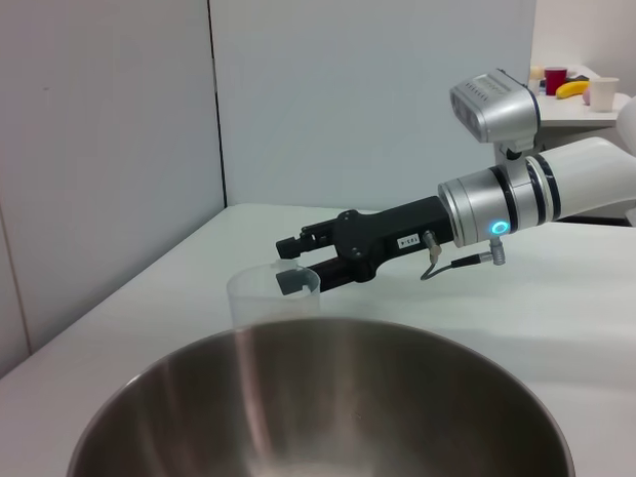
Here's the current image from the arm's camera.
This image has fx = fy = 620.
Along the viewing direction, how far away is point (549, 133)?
170.6 cm

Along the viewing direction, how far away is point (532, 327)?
54.9 cm

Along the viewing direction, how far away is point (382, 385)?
38.1 cm

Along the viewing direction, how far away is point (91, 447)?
29.0 cm

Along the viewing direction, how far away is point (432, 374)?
36.8 cm

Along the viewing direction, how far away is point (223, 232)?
79.3 cm

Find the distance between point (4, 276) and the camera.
50.3 cm

